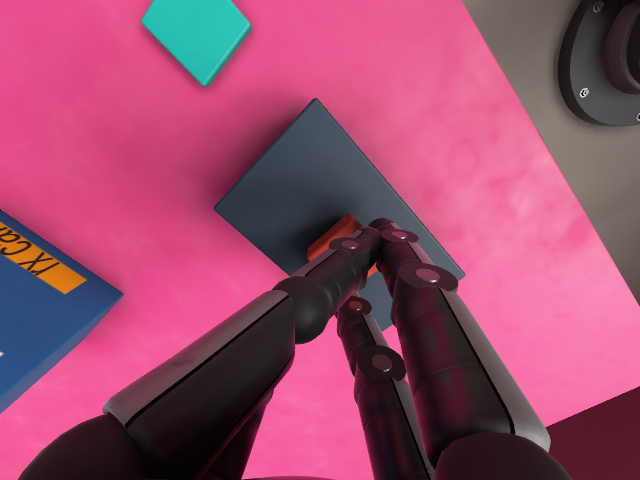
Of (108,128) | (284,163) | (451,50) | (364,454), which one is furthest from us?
(364,454)

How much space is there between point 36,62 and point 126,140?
0.069 metres

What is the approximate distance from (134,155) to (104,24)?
8.2 centimetres

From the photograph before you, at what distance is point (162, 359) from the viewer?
0.291m

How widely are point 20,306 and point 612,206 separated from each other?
1.574 m

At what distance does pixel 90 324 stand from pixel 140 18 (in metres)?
0.235

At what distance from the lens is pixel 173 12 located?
16.2 centimetres

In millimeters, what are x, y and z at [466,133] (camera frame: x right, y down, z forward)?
(108, -79, 194)

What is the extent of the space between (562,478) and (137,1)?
0.269 meters

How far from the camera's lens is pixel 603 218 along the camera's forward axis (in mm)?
1025

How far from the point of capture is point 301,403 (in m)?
0.317

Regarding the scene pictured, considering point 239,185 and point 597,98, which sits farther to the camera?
point 597,98

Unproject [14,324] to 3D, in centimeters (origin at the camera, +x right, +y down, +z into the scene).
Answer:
(-21.3, 5.9, 18.3)

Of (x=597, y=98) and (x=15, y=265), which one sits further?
(x=597, y=98)

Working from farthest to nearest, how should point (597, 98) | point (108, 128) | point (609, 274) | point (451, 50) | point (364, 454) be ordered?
point (597, 98) > point (364, 454) > point (609, 274) > point (108, 128) > point (451, 50)

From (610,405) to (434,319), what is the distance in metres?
1.809

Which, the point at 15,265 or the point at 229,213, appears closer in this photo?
the point at 229,213

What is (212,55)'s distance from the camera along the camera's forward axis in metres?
0.171

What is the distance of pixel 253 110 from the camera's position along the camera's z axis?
191mm

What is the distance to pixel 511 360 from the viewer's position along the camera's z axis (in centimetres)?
28.3

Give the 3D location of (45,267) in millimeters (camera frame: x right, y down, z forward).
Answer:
(-229, 23, 220)

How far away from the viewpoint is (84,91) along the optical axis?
187 mm

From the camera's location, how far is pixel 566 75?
2.659 ft
